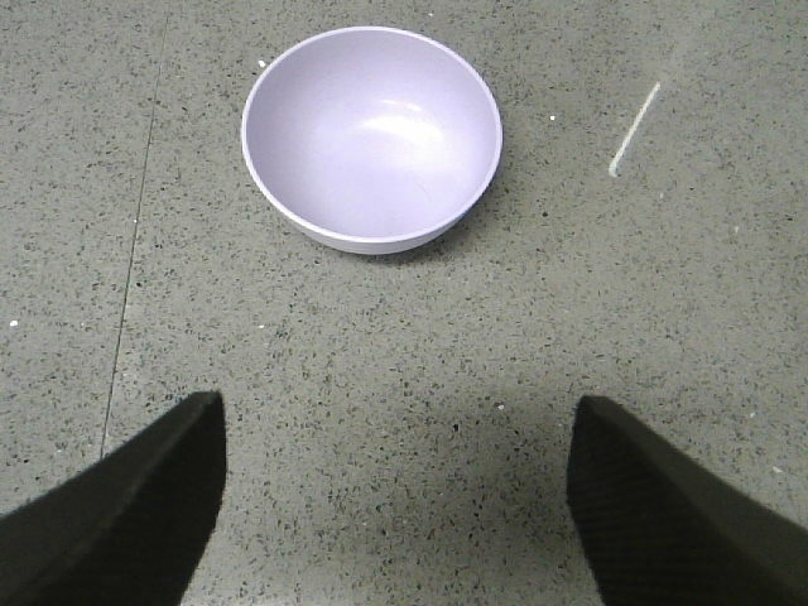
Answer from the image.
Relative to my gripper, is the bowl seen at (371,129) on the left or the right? Left.
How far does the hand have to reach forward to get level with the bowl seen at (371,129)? 11.1in in the pointing direction.
